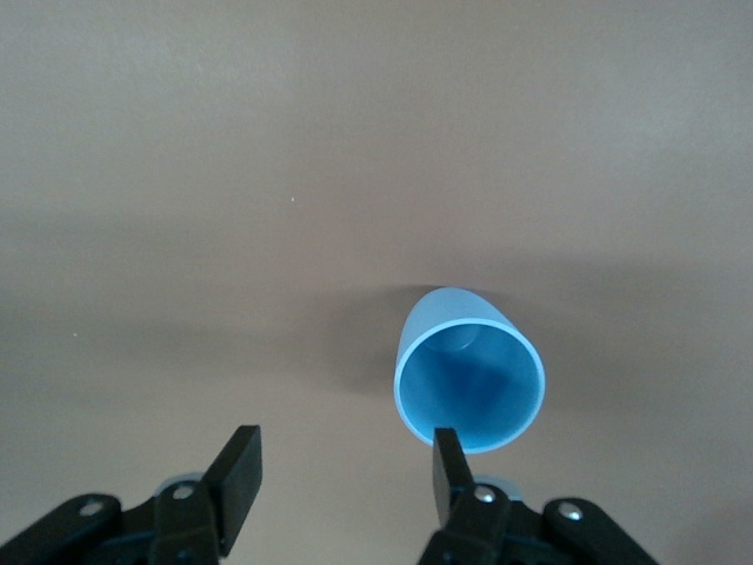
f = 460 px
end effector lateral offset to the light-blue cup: 7 cm to the right
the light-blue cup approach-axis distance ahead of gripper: 14 cm
